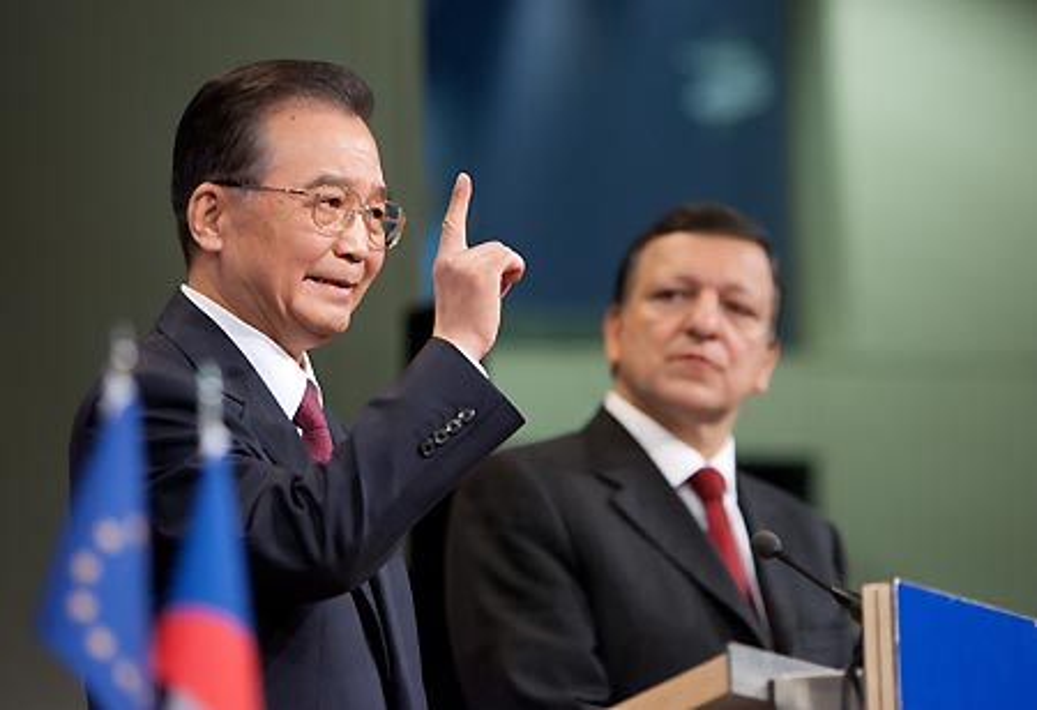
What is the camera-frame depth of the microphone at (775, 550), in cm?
512.5
